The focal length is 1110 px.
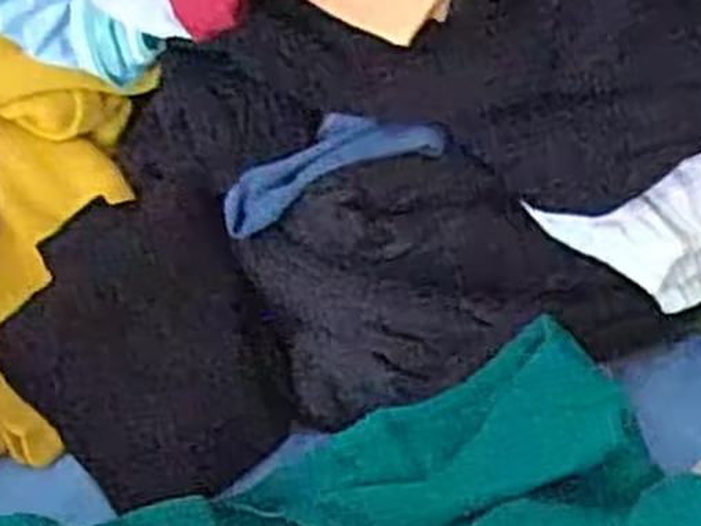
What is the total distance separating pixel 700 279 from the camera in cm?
59.3

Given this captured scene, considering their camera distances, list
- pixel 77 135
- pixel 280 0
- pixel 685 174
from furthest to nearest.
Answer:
pixel 77 135, pixel 280 0, pixel 685 174

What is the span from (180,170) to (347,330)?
15.1 cm

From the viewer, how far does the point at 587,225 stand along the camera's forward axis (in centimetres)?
57.7

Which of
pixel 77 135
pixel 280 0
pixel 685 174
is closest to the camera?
pixel 685 174

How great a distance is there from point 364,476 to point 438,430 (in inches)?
1.82

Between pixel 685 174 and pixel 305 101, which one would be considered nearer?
pixel 685 174

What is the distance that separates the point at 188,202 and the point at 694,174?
0.287 meters

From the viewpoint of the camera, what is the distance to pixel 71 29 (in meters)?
0.733

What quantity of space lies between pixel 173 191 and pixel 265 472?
18.5 cm

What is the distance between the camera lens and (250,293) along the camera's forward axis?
0.641 m

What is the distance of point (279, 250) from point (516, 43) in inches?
6.70

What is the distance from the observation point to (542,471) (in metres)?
0.562

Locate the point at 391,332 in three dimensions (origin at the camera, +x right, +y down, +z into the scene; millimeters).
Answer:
(22, 37, 590)

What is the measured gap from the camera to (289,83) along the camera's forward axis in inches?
25.35

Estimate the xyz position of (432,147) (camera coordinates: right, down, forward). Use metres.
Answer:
(0.042, -0.059, 0.578)

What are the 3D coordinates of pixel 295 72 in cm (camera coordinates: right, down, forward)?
(-3.1, -10.8, 64.2)

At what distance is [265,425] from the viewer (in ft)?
2.008

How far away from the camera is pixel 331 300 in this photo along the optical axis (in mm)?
606

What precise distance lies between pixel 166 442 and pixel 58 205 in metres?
0.210

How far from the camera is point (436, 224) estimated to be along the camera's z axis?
58.5 cm

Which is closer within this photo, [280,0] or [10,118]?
[280,0]

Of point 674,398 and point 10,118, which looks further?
point 10,118
